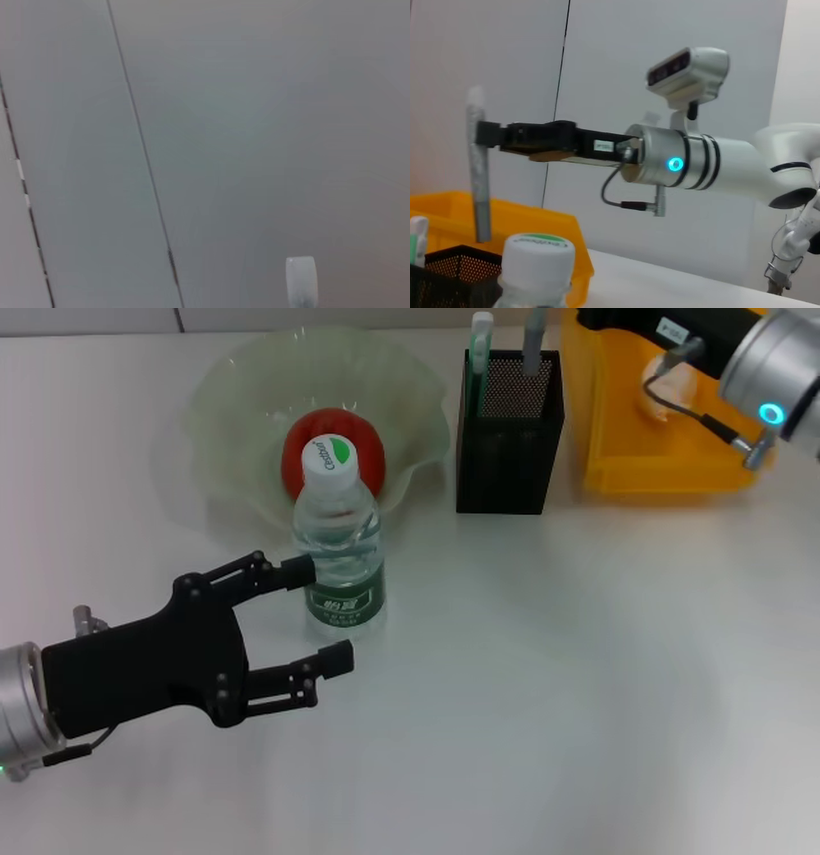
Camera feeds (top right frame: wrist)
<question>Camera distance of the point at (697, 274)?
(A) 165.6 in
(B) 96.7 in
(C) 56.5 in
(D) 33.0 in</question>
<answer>D</answer>
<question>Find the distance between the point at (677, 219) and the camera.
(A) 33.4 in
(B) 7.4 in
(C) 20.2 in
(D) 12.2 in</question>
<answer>A</answer>
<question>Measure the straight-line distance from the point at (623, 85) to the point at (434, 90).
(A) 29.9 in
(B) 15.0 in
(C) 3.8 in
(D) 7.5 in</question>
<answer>B</answer>
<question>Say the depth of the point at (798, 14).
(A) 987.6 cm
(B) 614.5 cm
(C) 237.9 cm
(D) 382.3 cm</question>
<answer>C</answer>
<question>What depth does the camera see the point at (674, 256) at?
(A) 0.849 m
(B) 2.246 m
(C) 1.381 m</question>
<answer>A</answer>
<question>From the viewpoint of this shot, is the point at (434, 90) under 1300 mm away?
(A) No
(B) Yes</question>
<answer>B</answer>
